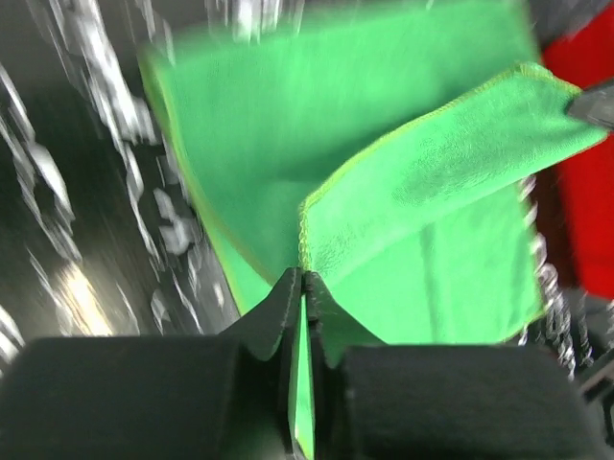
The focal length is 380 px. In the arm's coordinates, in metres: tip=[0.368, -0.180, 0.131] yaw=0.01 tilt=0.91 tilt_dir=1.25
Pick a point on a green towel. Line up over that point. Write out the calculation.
Green towel: at (367, 133)
Spot straight below the gripper: (240, 257)
Offset right in the picture ~ 0.094 m
Offset up in the picture ~ 0.092 m
Picture right, in the arm's axes = (cos(yaw), sin(yaw)) = (cos(0.01), sin(0.01)) = (1.000, 0.010)
Picture up, in the arm's axes = (-sin(yaw), cos(yaw)) = (-0.010, 1.000)
Move = offset right * picture right + offset up * picture up = 0.094 * (1.000, 0.010) + 0.092 * (-0.010, 1.000) = (0.093, 0.093) m
Goal = tip + move = (0.368, -0.180) + (0.093, 0.093) = (0.461, -0.087) m
Distance to move = sqrt(0.093**2 + 0.093**2) = 0.132 m
Lined up to begin with (within 0.02 m)? 0.132 >= 0.02, so no
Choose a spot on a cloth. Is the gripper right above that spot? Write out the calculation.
Cloth: at (577, 57)
Spot straight below the gripper: (240, 257)
Offset right in the picture ~ 0.284 m
Offset up in the picture ~ 0.172 m
Picture right, in the arm's axes = (cos(yaw), sin(yaw)) = (cos(0.01), sin(0.01)) = (1.000, 0.010)
Picture up, in the arm's axes = (-sin(yaw), cos(yaw)) = (-0.010, 1.000)
Move = offset right * picture right + offset up * picture up = 0.284 * (1.000, 0.010) + 0.172 * (-0.010, 1.000) = (0.282, 0.175) m
Goal = tip + move = (0.368, -0.180) + (0.282, 0.175) = (0.650, -0.005) m
Distance to move = sqrt(0.282**2 + 0.175**2) = 0.332 m
Lined up (within 0.02 m)? 0.332 >= 0.02, so no
